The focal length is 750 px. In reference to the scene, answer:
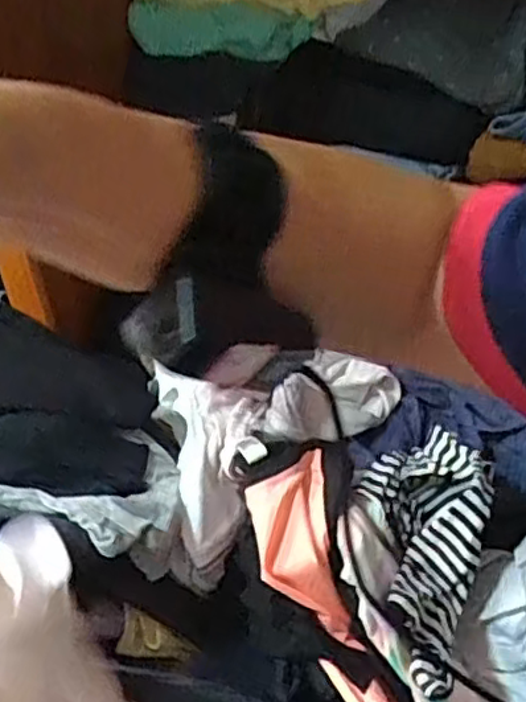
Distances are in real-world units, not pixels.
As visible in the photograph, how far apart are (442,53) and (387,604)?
0.52 metres

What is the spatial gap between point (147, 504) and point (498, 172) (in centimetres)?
47.8

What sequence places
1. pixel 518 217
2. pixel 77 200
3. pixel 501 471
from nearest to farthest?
pixel 77 200 → pixel 518 217 → pixel 501 471

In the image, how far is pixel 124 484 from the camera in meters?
0.74

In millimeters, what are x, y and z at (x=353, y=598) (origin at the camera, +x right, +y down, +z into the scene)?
(79, 217, 666)

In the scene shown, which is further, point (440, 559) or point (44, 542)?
point (440, 559)

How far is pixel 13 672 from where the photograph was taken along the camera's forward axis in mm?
242

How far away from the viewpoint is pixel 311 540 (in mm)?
719

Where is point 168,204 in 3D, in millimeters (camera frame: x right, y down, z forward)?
(-32, -50, 255)

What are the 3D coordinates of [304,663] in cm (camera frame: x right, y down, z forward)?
(4.0, 30.3, 73.7)

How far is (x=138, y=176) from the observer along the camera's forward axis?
24.9 cm

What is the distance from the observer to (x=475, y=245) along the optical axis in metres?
0.32

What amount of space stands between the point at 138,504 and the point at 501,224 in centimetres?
49.5

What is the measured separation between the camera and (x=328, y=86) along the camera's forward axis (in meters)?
0.89

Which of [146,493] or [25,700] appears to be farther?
[146,493]

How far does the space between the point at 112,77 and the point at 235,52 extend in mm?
189

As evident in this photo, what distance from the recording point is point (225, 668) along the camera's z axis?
811 millimetres

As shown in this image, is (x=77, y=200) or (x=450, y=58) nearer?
(x=77, y=200)

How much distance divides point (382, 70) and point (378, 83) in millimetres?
31

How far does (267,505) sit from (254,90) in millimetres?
528

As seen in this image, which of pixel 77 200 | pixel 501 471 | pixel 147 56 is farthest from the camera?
pixel 147 56

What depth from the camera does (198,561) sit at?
741 millimetres

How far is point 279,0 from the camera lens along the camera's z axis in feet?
2.92
